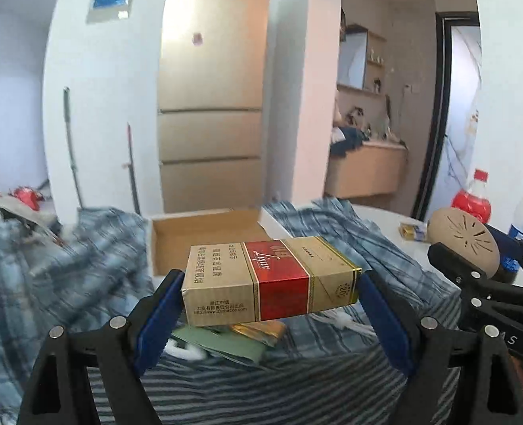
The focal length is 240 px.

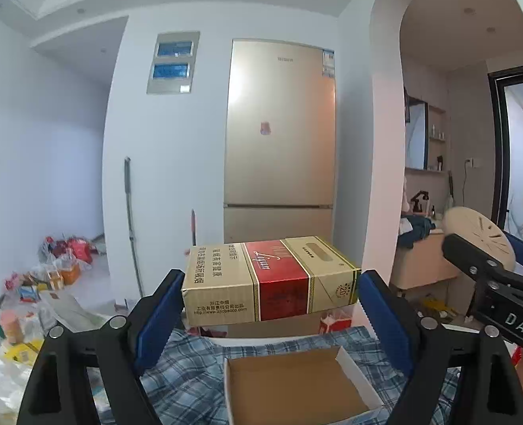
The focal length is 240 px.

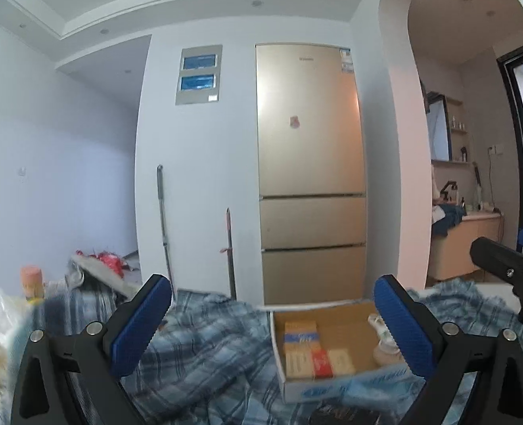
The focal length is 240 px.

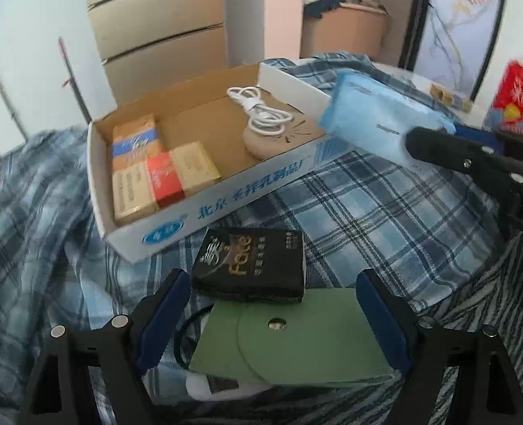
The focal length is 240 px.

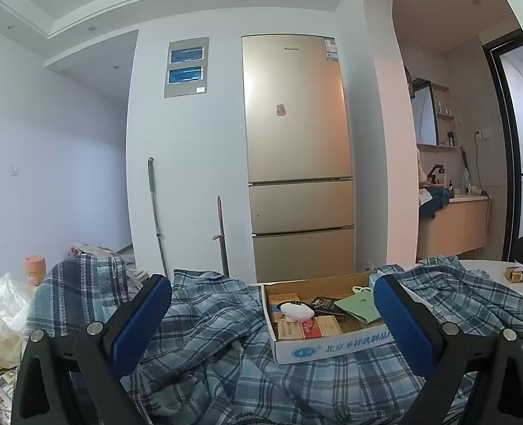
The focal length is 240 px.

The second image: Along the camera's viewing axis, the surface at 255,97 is 41.0 inches out.
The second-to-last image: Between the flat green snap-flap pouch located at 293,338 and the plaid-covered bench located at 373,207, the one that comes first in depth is the flat green snap-flap pouch.
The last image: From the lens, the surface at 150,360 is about 9.3 inches away.
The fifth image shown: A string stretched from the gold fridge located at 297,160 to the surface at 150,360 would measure 42.0 inches.
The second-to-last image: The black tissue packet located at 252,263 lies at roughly 5.4 inches from the camera.
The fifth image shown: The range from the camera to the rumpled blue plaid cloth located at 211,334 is 12.3 inches.
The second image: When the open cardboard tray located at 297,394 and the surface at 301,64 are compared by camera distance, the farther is the surface at 301,64.
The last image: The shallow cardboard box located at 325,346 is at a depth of 10.4 inches.
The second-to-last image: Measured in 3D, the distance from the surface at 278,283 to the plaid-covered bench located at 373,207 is 4.7 inches.
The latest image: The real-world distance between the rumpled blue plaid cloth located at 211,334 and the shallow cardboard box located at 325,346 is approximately 6.3 inches.
